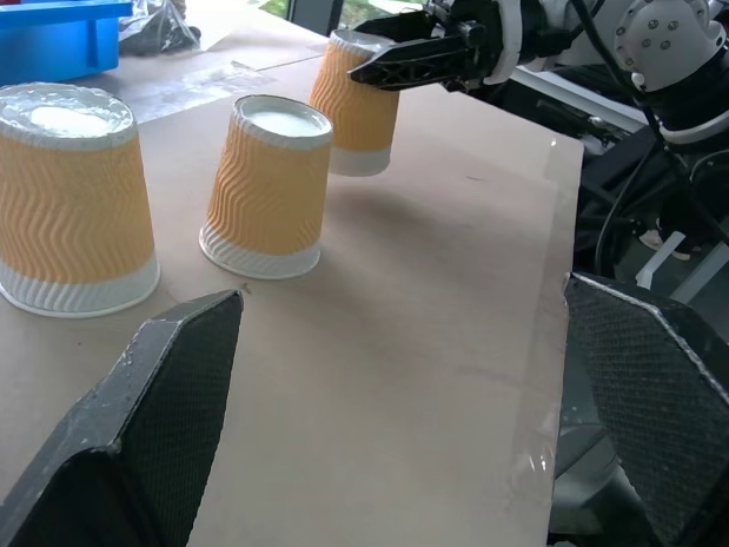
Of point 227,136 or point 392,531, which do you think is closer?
point 392,531

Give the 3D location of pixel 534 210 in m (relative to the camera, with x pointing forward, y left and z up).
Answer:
(0.446, -0.162, 0.060)

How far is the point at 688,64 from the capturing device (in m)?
0.309

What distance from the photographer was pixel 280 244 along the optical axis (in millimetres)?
265

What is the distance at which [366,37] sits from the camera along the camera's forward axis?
12.23 inches

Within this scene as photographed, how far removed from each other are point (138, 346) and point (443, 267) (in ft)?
0.905

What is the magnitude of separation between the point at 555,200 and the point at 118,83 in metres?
0.433

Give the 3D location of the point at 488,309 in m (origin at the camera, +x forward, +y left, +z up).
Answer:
(0.305, -0.081, -0.023)

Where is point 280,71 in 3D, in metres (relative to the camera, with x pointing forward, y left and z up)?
(0.561, 0.101, 0.244)

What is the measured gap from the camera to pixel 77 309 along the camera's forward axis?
0.212 m

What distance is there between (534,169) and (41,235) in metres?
0.486

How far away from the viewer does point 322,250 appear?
306 mm

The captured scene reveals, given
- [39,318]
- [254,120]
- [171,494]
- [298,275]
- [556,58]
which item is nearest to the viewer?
[171,494]

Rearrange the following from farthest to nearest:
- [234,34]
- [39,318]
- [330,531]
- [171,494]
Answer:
1. [234,34]
2. [39,318]
3. [330,531]
4. [171,494]

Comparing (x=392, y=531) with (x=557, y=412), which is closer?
(x=392, y=531)

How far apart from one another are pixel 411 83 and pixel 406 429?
21.3 centimetres

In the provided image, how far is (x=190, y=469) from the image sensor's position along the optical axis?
0.072m

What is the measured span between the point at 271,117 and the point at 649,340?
0.220 meters

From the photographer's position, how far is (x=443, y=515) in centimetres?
18.6

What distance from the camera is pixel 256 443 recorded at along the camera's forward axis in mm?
186

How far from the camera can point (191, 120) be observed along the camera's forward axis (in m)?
0.398

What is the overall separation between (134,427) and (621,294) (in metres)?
0.079

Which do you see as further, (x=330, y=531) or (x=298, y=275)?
(x=298, y=275)
